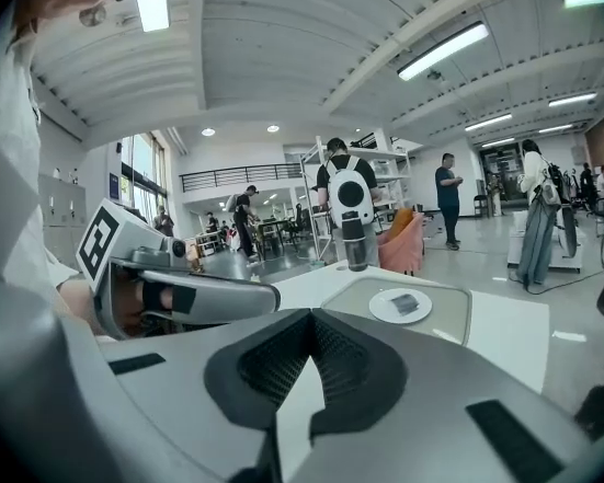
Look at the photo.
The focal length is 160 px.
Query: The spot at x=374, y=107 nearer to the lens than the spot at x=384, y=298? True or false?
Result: False
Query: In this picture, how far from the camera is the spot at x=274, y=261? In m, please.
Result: 3.31 m
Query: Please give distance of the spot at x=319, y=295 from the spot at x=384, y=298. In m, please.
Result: 0.22 m
